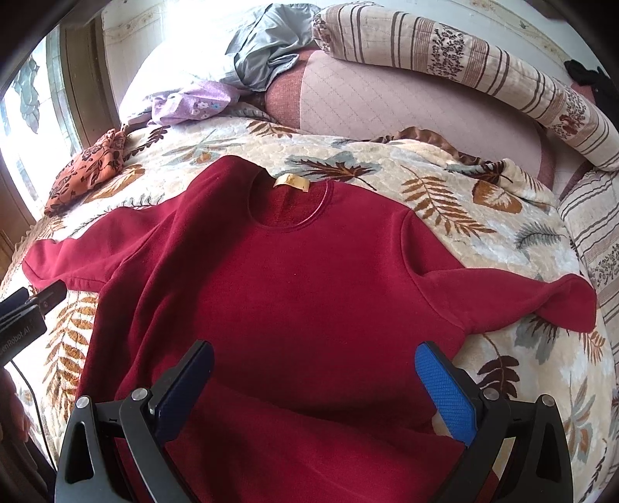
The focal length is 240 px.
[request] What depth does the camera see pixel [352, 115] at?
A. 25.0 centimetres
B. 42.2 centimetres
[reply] B.
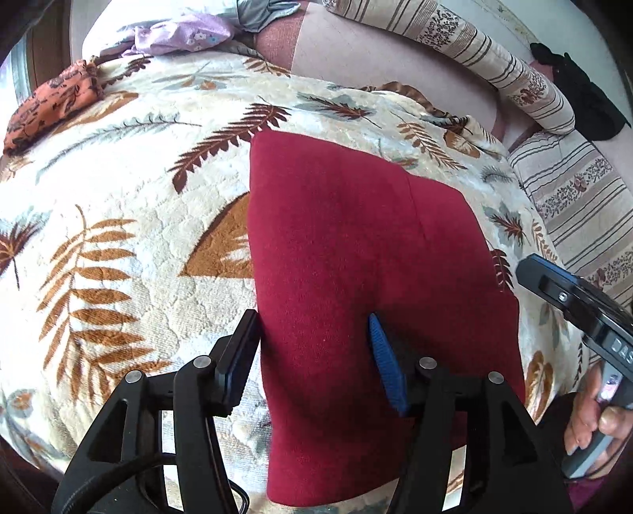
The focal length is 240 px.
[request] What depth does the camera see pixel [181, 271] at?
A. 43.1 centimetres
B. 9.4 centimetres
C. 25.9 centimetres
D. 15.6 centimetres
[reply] D.
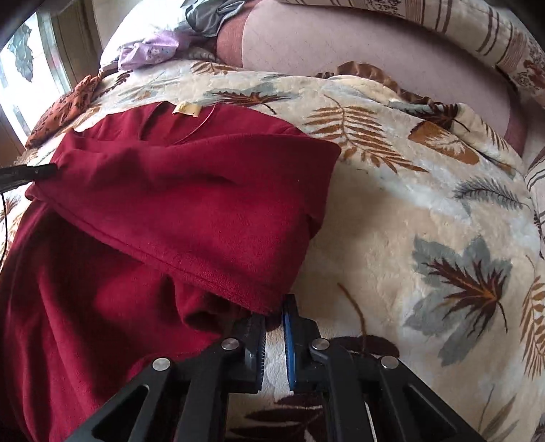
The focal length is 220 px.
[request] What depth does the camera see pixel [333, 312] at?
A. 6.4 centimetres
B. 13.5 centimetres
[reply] B.
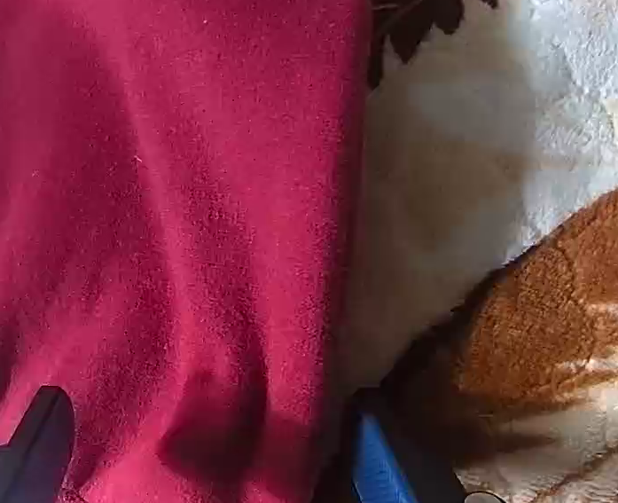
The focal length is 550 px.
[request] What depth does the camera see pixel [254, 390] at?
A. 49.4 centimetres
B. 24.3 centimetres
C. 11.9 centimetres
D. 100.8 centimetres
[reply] C.
